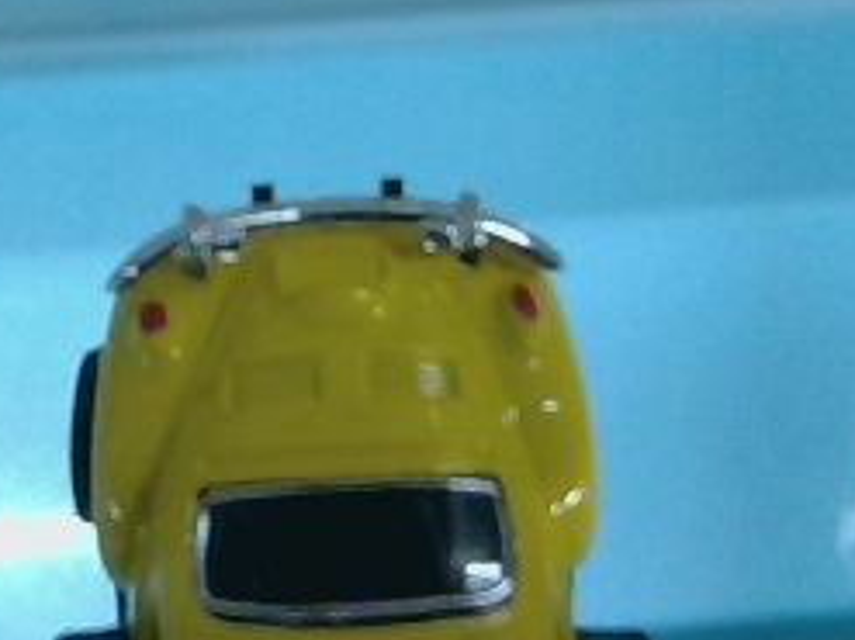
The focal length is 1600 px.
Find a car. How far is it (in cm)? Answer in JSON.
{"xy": [330, 406], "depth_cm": 14.6}
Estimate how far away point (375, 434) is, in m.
0.144
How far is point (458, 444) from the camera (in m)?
0.144
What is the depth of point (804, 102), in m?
0.277
